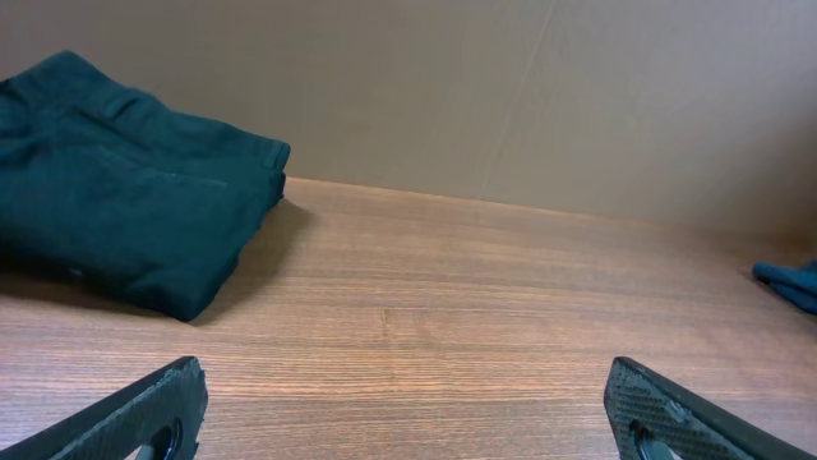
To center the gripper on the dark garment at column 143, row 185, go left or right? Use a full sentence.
Relative to the gripper, the dark garment at column 143, row 185 is on the left.

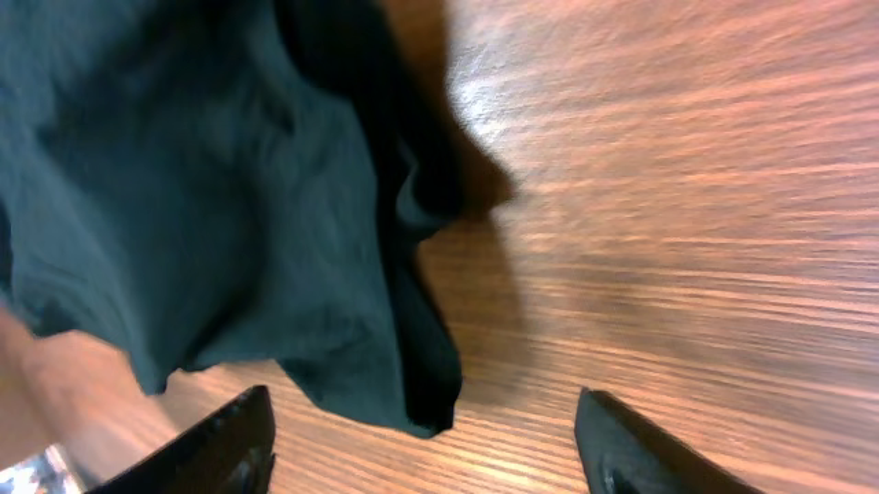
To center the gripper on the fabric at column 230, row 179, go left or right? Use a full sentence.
Relative to the gripper, the fabric at column 230, row 179 is on the left.

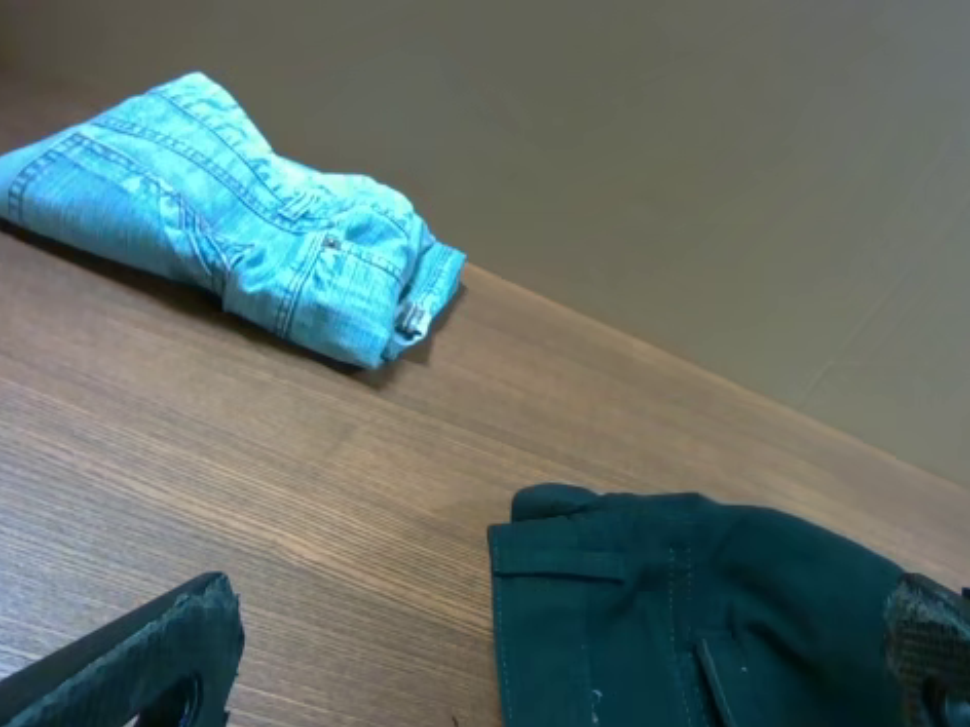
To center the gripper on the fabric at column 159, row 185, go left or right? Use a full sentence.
Relative to the gripper, the fabric at column 159, row 185 is on the left.

